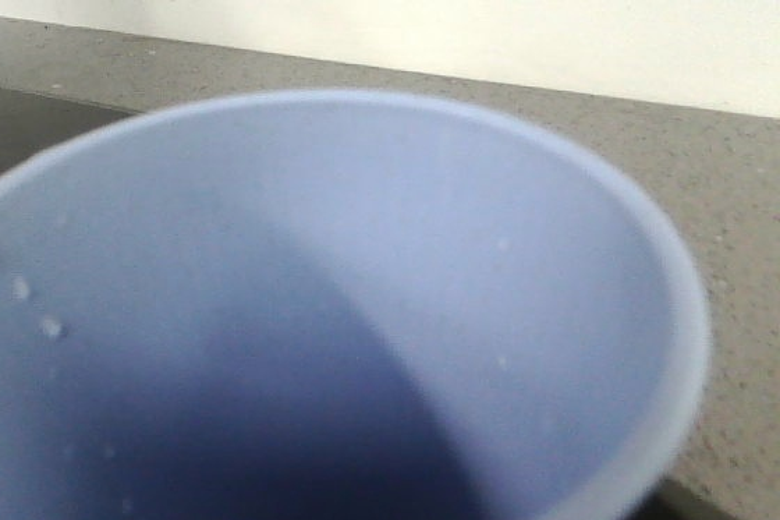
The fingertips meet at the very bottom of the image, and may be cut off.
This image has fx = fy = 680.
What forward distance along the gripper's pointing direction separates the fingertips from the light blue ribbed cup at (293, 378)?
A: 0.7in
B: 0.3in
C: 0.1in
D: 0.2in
A
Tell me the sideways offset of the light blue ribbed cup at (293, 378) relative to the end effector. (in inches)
Left 0.4in
